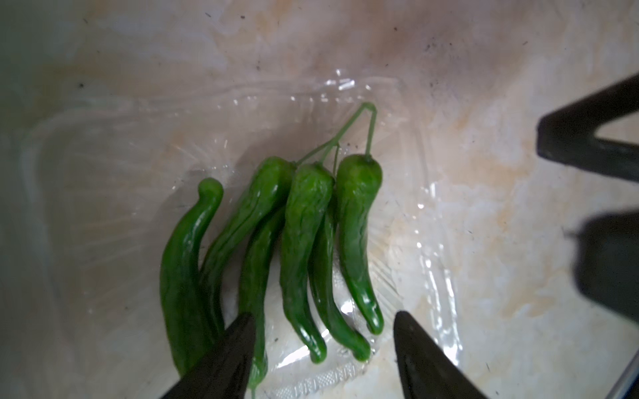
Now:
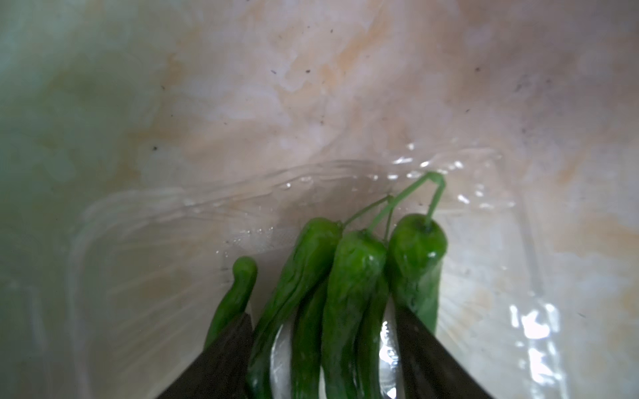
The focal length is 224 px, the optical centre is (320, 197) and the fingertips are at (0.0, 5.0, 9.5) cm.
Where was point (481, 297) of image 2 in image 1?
[397, 221]
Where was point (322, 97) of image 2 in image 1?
[257, 44]
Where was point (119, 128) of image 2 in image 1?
[35, 61]
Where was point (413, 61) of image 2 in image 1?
[341, 16]
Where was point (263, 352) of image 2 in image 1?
[215, 270]
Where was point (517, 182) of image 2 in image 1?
[425, 125]
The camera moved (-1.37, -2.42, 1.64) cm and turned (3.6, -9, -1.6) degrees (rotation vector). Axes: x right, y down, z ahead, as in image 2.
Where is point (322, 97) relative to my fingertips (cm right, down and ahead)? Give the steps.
In image 1: (257, 44)
Lens distortion: small
With the camera's turn undone = (257, 44) rotated by (-3.6, 9, 1.6) degrees = (299, 67)
Shift in y = 67 − 97 = -30 px
Pixels from centre = 67 − 197 = -130 px
Depth = (focal length × move down − pixels from centre × move ahead) / shift = (224 × (-2.42) − (-130) × 1.64) / (-30) = (-542.08 − (-213.2)) / (-30) = -328.88 / (-30) = 11.0 cm
Right of the camera ≈ 0.1 cm
Down from the camera ≈ -4.6 cm
Offset = (right, down, depth) − fingertips = (0.1, -4.6, 11.0) − (0.0, 5.0, 9.5) = (0.1, -9.6, 1.5) cm
Between the fingers? no
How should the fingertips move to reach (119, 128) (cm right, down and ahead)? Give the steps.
In image 1: (35, 61)
Lens distortion: small
With the camera's turn undone = (35, 61) rotated by (-3.6, 9, 1.6) degrees = (122, 93)
Shift in y = 93 − 128 = -35 px
Pixels from centre = 93 − 197 = -104 px
Depth = (focal length × move down − pixels from centre × move ahead) / shift = (224 × (-2.42) − (-104) × 1.64) / (-35) = (-542.08 − (-170.56)) / (-35) = -371.52 / (-35) = 10.6 cm
Right of the camera ≈ -9.5 cm
Down from the camera ≈ -3.1 cm
Offset = (right, down, depth) − fingertips = (-9.5, -3.1, 10.6) − (0.0, 5.0, 9.5) = (-9.5, -8.1, 1.1) cm
Between the fingers? no
